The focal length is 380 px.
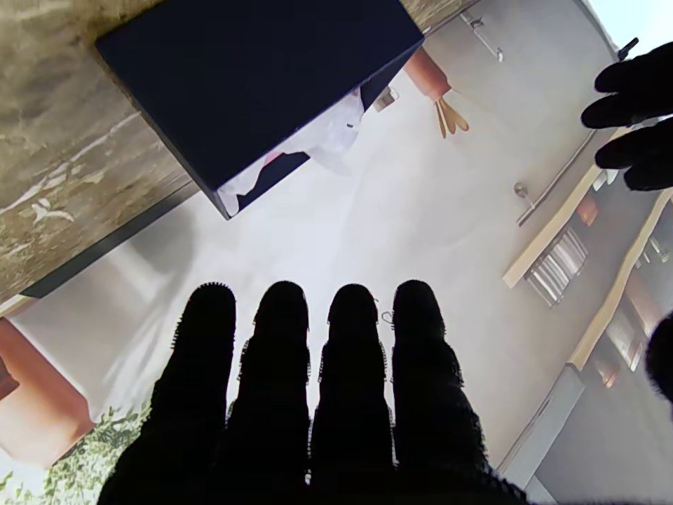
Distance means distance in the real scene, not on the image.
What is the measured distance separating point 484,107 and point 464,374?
1.626 ft

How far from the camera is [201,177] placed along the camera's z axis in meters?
0.160

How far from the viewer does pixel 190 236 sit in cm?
51.6

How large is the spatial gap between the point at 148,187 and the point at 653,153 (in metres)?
0.386

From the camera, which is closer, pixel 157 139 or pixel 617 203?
pixel 157 139

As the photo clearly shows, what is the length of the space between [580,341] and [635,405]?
186 millimetres

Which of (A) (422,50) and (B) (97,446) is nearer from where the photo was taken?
(B) (97,446)

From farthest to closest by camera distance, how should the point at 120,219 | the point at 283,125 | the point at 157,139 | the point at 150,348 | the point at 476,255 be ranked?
the point at 476,255
the point at 150,348
the point at 120,219
the point at 157,139
the point at 283,125

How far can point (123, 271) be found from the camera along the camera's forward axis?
476 mm

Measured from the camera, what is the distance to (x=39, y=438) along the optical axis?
422mm

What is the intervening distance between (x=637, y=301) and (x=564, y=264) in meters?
0.224

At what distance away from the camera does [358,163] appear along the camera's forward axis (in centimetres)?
62.7

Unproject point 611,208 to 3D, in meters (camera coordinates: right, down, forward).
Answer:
(0.603, -0.096, 0.813)

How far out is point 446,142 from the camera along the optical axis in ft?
2.256

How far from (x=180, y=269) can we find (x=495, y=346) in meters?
0.515

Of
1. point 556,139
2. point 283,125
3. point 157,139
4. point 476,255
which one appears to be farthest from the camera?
point 556,139

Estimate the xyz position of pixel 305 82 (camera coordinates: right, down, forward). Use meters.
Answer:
(-0.014, -0.075, 0.170)

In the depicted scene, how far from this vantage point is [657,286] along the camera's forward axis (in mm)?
829

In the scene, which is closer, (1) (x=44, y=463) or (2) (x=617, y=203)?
(1) (x=44, y=463)

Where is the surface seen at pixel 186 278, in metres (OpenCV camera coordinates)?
(-0.195, 0.033, 0.508)

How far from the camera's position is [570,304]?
0.720 metres

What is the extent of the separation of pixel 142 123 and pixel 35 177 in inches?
2.63

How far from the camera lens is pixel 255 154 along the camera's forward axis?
0.540 feet
